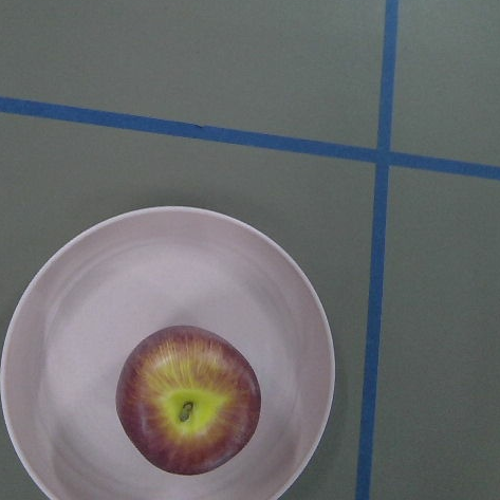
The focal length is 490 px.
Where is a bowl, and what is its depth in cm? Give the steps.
Location: (148, 270)
Opposite edges: (3, 353), (333, 353)
Size in pixels = 333 − 3 = 330 px
Physical size ≈ 19.9 cm
Depth = focal length × physical size ÷ size in pixels = 490 × 19.9 ÷ 330 = 29.5 cm
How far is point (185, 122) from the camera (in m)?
0.332
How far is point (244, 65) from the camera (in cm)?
34.0
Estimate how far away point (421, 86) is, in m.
0.358
